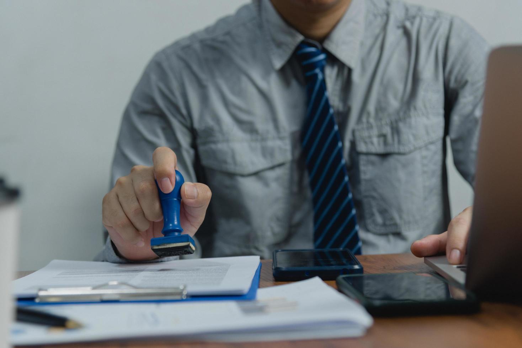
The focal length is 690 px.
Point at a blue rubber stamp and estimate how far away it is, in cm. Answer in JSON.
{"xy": [172, 224], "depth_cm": 68.4}
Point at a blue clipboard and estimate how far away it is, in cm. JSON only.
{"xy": [196, 297], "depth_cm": 56.4}
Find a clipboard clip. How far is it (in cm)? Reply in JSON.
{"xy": [110, 293], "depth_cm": 55.9}
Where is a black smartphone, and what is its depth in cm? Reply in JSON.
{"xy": [408, 294], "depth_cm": 56.3}
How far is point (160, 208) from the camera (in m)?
0.72
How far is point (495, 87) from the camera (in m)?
0.51
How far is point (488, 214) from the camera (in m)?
0.53
